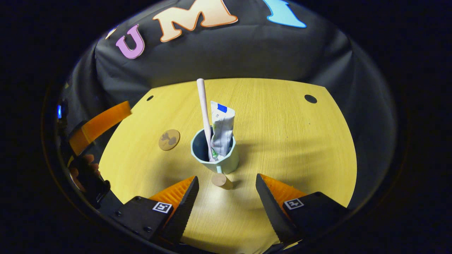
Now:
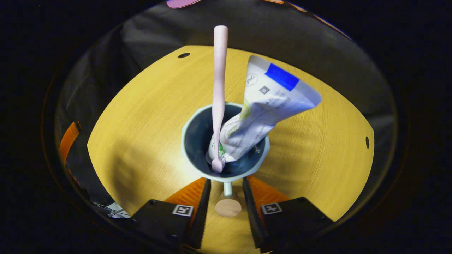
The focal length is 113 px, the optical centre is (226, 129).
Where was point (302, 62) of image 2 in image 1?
[249, 73]
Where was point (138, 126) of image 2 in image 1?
[138, 159]
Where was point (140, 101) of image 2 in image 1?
[133, 140]
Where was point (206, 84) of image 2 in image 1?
[180, 116]
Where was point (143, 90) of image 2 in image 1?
[133, 131]
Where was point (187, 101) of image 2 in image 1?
[170, 132]
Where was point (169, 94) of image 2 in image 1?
[155, 130]
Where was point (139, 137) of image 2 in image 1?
[142, 167]
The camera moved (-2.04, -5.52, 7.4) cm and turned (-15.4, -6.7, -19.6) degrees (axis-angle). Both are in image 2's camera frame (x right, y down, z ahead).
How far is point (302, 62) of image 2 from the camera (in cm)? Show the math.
Same point in image 1: (249, 73)
Lens distortion: too large to triangulate
Estimated depth ≈ 28.8 cm
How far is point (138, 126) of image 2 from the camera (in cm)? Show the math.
Same point in image 1: (138, 159)
Lens distortion: too large to triangulate
Estimated depth ≈ 23.7 cm
